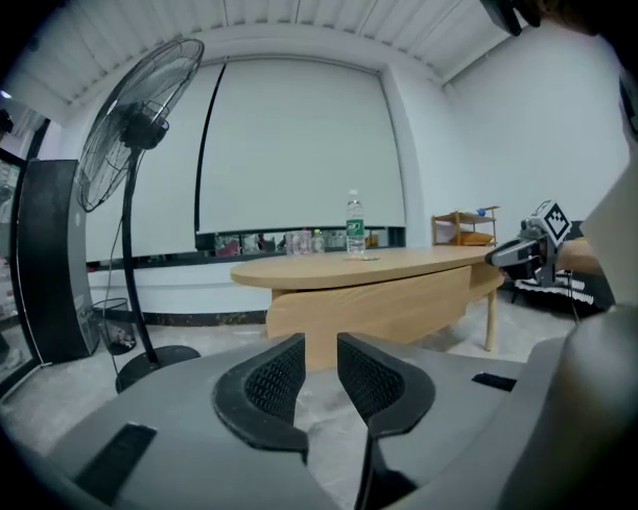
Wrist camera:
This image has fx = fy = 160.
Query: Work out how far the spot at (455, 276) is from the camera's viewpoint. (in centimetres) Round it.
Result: 24
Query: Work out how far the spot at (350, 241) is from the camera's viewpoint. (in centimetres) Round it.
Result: 55
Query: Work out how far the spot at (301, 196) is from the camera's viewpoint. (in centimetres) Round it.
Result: 113
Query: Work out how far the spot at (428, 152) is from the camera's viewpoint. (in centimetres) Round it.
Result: 115
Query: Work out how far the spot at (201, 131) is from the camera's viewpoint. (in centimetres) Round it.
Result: 90
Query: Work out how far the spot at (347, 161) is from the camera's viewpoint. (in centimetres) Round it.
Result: 119
